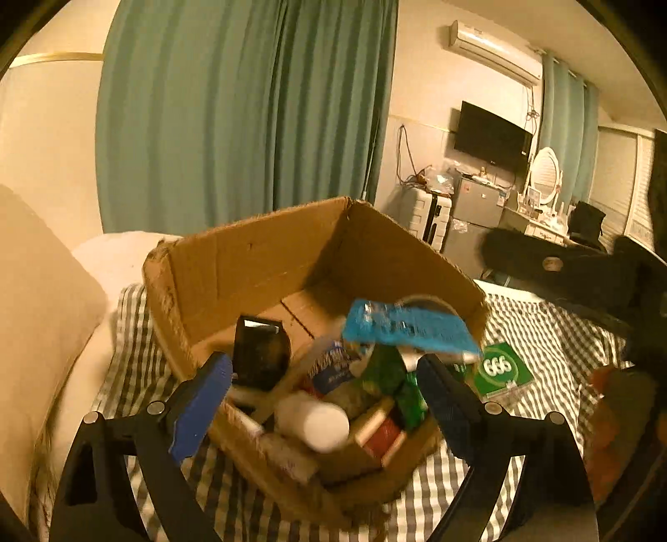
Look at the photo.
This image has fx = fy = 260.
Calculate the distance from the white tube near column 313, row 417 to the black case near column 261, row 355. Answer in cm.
roughly 9.7 centimeters
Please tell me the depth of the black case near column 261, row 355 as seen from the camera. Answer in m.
roughly 0.227 meters
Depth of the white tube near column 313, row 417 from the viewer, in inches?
roughly 5.8 inches
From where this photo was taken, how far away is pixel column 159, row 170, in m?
roughly 0.787 meters
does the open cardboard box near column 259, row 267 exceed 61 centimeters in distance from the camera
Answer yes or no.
no
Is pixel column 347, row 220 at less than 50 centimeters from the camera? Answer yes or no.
yes
